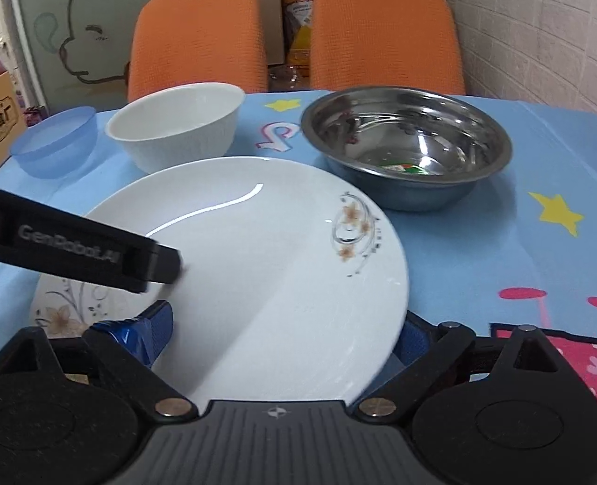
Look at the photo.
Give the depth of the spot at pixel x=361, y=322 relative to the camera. 132 millimeters.
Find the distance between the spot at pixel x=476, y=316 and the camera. 158 millimeters.
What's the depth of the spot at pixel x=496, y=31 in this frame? 695 millimeters.
